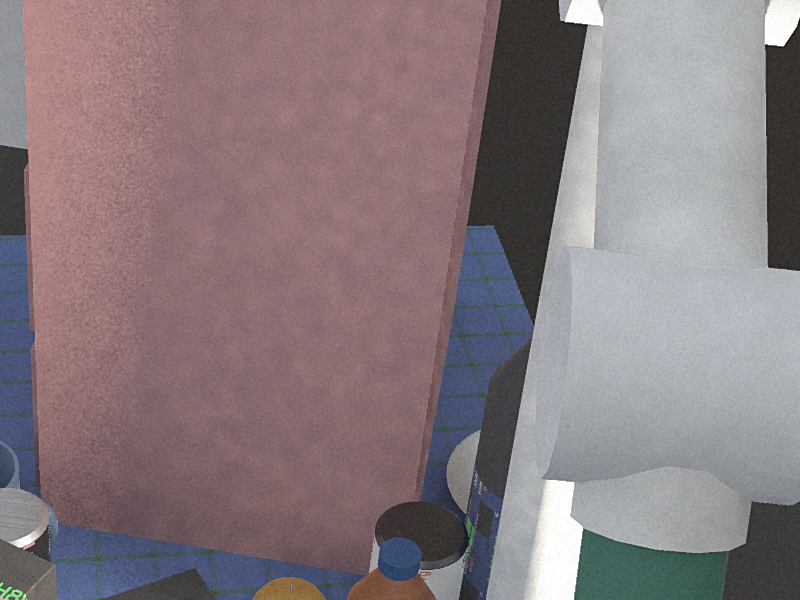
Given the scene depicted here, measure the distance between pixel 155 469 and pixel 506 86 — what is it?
2.29 meters

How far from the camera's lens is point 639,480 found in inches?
28.44

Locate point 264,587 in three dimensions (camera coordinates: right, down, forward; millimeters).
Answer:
(-107, 227, 1313)

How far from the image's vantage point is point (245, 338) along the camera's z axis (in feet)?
4.17

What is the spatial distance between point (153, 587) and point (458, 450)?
310 mm

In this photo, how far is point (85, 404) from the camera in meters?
1.33

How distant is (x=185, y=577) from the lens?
4.517 feet

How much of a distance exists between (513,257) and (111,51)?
1929 mm

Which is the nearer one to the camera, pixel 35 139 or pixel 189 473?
pixel 35 139

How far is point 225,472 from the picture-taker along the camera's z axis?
1356 millimetres

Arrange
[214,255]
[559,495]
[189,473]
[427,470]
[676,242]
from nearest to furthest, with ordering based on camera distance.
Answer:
[676,242] → [559,495] → [214,255] → [189,473] → [427,470]

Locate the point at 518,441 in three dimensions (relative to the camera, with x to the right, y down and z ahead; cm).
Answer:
(7.3, 8.8, 103.2)

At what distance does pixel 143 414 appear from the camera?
133.0 centimetres

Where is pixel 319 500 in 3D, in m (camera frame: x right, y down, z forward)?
(-0.066, 0.164, 1.360)

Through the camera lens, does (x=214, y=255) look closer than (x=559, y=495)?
No

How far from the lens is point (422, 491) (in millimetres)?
1493

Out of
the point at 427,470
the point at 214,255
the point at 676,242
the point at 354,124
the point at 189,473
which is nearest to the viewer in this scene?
the point at 676,242

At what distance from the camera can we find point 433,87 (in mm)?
1123

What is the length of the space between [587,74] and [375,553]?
1.727 ft

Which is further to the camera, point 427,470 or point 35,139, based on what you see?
point 427,470

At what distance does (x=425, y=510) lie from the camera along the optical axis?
1.32 meters

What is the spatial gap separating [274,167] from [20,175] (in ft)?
6.55

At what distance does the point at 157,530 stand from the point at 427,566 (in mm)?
263
